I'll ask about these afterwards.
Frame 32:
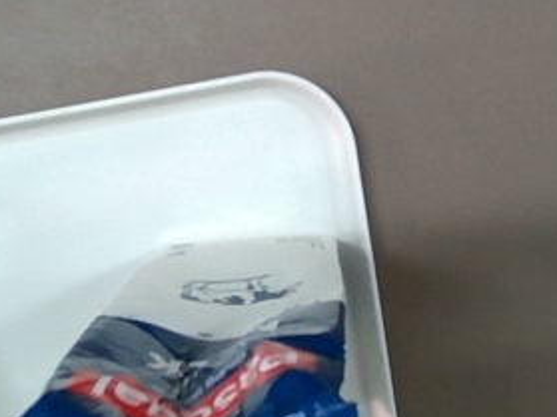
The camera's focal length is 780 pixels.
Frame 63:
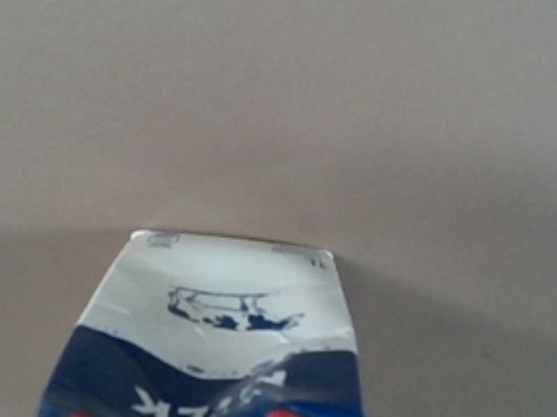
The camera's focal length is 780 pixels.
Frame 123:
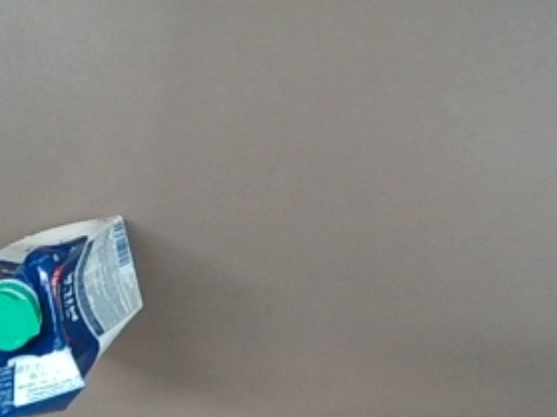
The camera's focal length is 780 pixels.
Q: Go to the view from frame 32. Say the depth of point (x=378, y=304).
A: approximately 311 millimetres
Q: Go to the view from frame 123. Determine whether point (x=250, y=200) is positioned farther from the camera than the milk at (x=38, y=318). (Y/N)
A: Y
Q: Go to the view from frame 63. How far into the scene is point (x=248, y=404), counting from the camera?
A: approximately 151 millimetres
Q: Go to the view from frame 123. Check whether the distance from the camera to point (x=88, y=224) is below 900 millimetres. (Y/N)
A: Y
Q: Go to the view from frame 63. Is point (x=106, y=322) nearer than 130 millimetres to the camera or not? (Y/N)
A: N
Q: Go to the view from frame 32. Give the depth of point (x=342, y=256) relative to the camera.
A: approximately 308 millimetres
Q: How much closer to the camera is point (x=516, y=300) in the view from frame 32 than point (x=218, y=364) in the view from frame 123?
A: 262 millimetres
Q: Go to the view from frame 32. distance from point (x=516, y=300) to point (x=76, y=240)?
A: approximately 181 millimetres
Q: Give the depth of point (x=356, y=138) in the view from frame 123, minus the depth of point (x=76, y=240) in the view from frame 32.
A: 249 millimetres
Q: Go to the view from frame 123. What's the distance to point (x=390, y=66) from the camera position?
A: approximately 561 millimetres
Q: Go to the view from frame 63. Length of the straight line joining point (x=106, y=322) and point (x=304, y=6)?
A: approximately 125 millimetres
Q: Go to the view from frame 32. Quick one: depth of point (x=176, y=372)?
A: approximately 170 millimetres
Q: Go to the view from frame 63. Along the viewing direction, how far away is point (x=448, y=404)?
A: approximately 301 millimetres
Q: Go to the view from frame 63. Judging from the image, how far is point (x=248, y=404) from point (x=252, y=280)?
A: approximately 80 millimetres
